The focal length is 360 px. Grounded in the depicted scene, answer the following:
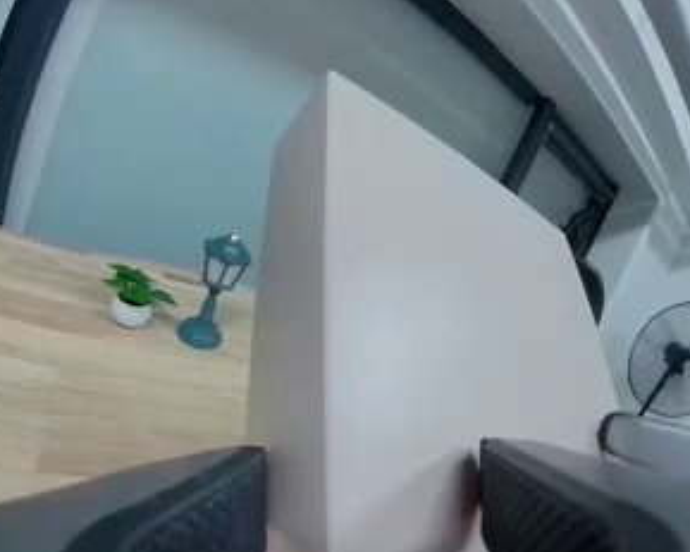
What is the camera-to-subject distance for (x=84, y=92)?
0.792 meters

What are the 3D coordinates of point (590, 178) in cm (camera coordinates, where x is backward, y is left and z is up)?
(-159.8, -127.9, 50.8)

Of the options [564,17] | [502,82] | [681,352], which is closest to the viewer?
[564,17]

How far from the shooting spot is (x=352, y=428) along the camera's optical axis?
8.1 centimetres

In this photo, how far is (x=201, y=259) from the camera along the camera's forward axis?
1116 millimetres

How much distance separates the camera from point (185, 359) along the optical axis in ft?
1.693

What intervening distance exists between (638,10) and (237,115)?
136.0cm

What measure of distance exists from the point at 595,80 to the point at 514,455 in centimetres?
148.2

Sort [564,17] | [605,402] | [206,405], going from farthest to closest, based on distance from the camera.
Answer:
1. [564,17]
2. [206,405]
3. [605,402]

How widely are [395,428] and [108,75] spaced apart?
1.124m

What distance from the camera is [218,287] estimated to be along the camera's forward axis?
1.775 ft

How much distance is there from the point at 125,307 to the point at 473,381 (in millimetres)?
535

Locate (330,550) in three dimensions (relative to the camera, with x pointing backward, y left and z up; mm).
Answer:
(-68, 4, -59)

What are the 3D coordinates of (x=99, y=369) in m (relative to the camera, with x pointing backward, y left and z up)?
(-0.412, 0.316, -0.121)

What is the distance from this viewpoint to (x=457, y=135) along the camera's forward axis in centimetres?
128.4

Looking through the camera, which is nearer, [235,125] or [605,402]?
[605,402]

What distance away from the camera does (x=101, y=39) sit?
75.2 centimetres

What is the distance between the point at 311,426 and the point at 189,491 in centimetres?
3.1

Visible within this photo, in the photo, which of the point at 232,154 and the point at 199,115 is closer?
the point at 199,115

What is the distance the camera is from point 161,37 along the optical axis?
81.1 cm

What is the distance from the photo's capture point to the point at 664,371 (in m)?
1.774

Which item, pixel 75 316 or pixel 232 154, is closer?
pixel 75 316

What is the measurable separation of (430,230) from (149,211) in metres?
1.085
